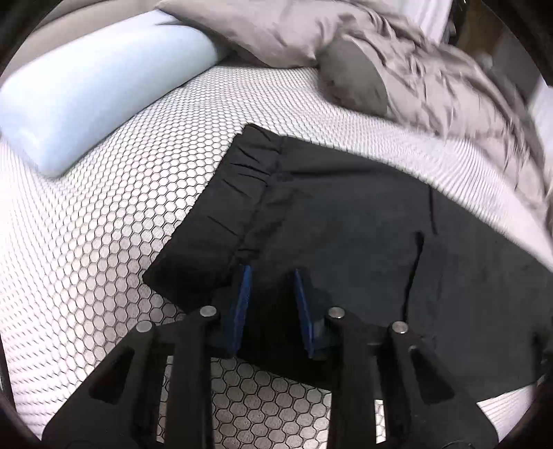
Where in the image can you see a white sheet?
[104,225]

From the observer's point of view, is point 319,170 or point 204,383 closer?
point 204,383

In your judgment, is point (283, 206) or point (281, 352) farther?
point (283, 206)

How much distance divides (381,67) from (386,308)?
19.67 inches

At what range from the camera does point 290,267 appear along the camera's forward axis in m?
0.137

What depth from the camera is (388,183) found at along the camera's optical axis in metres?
0.191

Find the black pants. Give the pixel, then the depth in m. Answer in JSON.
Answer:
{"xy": [346, 221], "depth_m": 0.163}

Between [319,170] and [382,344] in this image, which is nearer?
[382,344]

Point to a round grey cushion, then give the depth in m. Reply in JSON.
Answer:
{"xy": [356, 79], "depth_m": 0.301}

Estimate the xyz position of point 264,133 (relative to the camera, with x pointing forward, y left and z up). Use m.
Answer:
(0.213, 0.006, 0.093)

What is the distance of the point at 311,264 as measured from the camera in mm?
140

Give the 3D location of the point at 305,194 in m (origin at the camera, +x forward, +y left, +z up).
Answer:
(0.172, -0.028, 0.021)

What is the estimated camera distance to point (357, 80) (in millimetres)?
301

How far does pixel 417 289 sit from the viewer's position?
0.136 meters

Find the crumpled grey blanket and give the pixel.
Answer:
(467, 104)

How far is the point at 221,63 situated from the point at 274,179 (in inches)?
16.40

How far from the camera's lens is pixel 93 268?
0.127 m

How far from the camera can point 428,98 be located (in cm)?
33.6

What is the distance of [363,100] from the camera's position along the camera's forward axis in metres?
0.306

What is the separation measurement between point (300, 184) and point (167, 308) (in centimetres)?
14.3

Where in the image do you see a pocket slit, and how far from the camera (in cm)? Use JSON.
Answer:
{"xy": [416, 266], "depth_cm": 14.7}

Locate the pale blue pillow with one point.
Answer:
[97, 93]

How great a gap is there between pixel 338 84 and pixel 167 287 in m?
0.404
